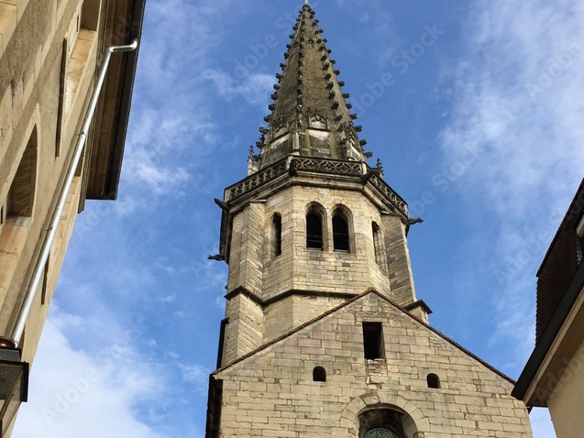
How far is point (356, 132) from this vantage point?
33.9 metres

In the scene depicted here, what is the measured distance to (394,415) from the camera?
47.0 ft

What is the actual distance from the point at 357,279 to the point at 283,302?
235 cm

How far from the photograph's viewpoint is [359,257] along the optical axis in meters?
24.4

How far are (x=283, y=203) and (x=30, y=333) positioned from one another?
686 inches

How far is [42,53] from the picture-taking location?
6751 mm

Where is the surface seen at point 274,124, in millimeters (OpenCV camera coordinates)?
(-685, -3791, 33882)

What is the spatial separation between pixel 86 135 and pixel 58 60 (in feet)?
7.65

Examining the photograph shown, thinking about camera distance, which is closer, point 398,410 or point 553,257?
point 553,257

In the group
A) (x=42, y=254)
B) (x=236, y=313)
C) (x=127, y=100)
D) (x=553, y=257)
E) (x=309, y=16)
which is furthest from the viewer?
(x=309, y=16)

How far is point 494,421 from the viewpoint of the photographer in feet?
46.1

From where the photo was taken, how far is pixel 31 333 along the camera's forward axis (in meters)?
9.47

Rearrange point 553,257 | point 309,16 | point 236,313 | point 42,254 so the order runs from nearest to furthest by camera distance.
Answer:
point 42,254
point 553,257
point 236,313
point 309,16

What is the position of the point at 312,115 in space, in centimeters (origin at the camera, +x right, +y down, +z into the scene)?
(80, -403, 3311)

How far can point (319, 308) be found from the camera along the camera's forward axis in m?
22.1

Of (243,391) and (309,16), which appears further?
(309,16)

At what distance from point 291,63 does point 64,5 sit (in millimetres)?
32526

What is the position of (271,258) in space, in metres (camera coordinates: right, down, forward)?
(-0.58, 1.17, 24.53)

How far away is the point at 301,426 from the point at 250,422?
83 cm

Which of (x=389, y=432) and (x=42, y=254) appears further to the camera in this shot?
(x=389, y=432)

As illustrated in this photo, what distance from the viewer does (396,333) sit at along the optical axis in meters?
15.7

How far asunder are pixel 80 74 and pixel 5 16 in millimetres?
3567

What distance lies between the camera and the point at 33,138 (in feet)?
23.6
